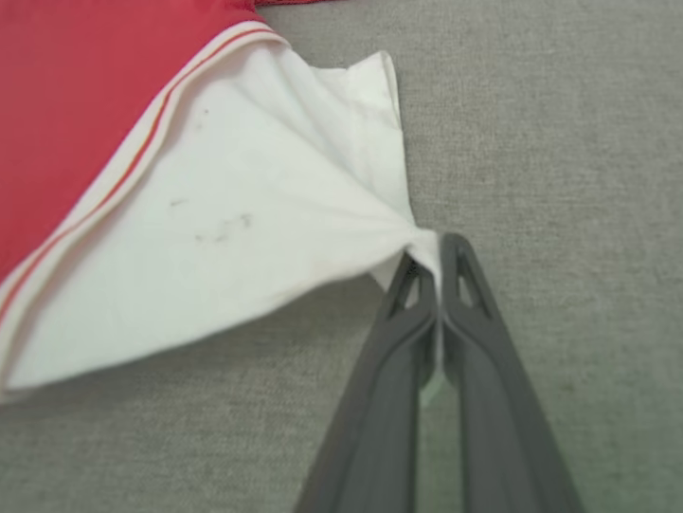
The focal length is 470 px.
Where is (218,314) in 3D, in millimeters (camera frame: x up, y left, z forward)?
(-15, 33, 136)

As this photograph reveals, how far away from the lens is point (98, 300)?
147 millimetres

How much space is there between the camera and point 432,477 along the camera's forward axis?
10.8 centimetres

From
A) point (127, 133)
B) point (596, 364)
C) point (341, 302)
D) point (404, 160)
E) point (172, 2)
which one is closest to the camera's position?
point (596, 364)

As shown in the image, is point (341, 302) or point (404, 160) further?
point (404, 160)

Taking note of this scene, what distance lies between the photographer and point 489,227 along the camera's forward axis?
136mm

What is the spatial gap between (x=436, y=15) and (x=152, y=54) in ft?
0.405

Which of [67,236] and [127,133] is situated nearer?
[67,236]

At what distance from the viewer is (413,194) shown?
0.483ft

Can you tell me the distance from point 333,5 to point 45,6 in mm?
140

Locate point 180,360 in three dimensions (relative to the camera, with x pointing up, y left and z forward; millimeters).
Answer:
(-27, 42, 135)

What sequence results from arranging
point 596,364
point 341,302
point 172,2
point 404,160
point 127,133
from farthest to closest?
point 172,2
point 127,133
point 404,160
point 341,302
point 596,364

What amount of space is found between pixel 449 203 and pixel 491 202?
13 millimetres

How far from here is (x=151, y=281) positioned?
14.6cm

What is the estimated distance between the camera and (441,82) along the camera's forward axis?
0.570ft

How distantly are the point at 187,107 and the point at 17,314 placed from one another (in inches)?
3.34

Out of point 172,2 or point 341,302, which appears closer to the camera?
point 341,302

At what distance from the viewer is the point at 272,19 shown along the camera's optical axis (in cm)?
21.9

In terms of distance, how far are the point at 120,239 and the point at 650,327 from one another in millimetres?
157

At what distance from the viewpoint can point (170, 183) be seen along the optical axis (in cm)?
16.4

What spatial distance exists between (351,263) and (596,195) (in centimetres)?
8.0

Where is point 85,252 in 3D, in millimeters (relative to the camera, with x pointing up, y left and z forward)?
(2, 76, 156)

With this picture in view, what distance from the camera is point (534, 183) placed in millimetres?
141
